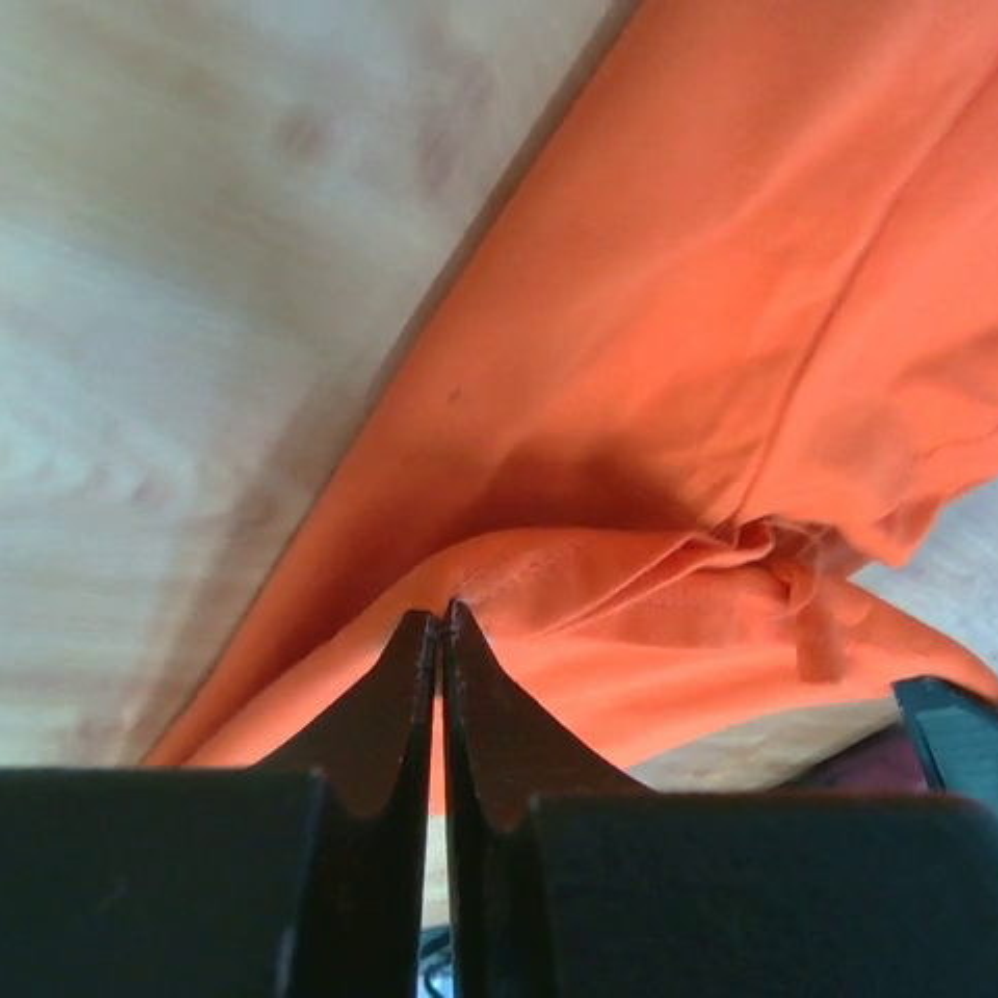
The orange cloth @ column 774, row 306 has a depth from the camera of 168mm.
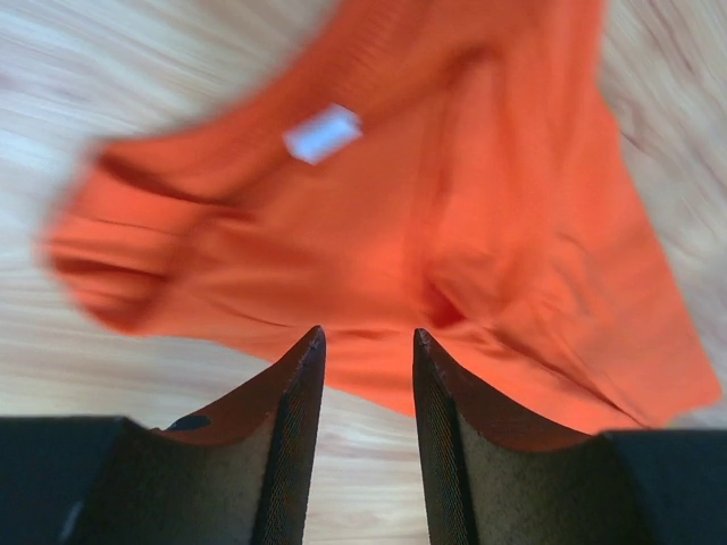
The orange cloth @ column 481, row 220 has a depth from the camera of 247mm.
